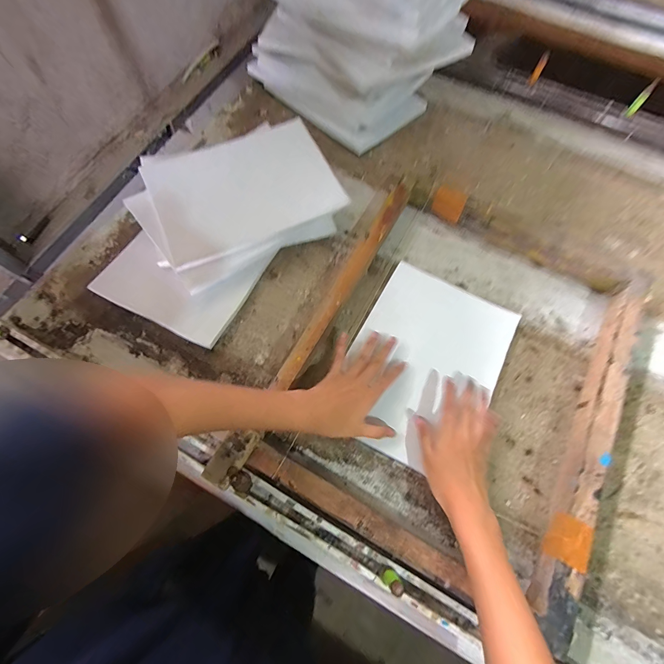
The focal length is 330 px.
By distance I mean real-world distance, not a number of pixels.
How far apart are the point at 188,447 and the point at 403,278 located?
0.378 m

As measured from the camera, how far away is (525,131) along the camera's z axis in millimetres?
654

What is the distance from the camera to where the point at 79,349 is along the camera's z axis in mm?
470

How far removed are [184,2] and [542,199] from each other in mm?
1086

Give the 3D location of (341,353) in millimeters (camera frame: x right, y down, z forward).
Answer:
(12, 29, 443)

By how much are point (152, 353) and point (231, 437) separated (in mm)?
193

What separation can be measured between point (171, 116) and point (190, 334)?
2.599ft

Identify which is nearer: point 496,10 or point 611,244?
point 611,244

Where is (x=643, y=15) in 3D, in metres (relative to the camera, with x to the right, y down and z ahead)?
(0.718, -0.729, 0.761)

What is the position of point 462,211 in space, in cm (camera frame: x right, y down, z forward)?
(21.0, -19.4, 53.1)

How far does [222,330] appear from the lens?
1.548 feet

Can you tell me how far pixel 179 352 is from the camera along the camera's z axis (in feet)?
1.558

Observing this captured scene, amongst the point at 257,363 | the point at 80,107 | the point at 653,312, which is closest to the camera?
the point at 257,363

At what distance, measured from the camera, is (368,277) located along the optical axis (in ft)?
1.730

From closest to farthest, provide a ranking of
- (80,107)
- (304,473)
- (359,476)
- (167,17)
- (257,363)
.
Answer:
(304,473)
(359,476)
(257,363)
(80,107)
(167,17)

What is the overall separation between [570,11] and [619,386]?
929 millimetres

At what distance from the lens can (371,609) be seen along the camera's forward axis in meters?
1.074

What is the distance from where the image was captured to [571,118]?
67.1cm

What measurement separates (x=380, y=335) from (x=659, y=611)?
445 millimetres

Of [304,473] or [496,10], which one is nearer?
[304,473]

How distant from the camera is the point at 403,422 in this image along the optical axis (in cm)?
43.4

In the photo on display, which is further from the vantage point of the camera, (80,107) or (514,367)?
(80,107)

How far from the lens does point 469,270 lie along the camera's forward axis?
538 mm
